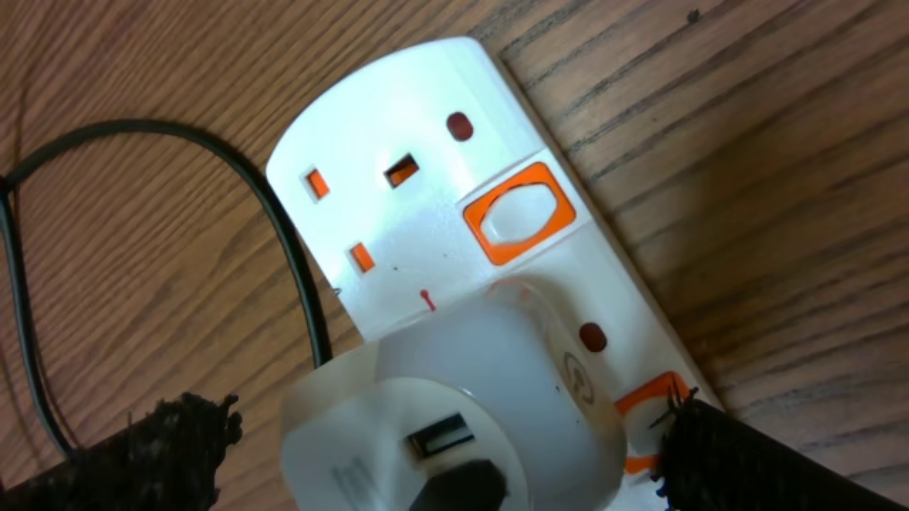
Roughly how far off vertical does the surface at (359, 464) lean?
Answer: 90°
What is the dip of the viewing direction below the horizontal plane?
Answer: 67°
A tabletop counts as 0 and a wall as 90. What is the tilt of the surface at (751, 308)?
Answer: 0°
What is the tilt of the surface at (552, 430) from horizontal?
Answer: 22°
